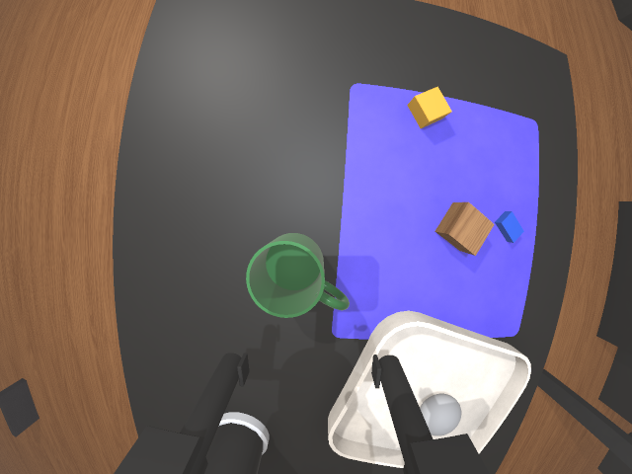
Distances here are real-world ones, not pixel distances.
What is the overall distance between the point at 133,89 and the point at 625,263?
6.897 feet

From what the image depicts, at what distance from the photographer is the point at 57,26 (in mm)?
1040

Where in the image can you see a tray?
(428, 374)

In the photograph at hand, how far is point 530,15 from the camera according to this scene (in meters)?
1.009

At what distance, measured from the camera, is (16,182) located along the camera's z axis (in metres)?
1.132

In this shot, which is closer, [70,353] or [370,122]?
[370,122]

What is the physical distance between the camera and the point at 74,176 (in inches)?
44.32

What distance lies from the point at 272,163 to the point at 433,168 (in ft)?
0.660

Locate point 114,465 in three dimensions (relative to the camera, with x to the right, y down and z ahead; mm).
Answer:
(-1373, 1554, 1298)

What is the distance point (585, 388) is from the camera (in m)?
1.197

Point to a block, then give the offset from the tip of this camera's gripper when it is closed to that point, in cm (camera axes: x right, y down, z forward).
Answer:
(509, 226), offset (25.8, -8.6, 18.1)

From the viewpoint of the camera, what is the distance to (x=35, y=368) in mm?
1243

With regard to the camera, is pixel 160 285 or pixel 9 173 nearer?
pixel 160 285

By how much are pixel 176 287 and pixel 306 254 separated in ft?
0.605

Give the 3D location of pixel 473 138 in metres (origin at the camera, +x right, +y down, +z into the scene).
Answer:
(0.209, -0.131, 0.349)

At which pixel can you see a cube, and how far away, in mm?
(464, 227), 315 mm

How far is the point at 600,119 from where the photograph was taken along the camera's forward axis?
105.2cm

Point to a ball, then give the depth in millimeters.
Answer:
(441, 414), 325 millimeters

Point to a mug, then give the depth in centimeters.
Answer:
[290, 277], 36.5 centimeters

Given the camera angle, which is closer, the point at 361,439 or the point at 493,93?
the point at 493,93

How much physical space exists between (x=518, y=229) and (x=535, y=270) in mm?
84

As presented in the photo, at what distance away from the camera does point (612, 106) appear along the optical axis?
103.8cm
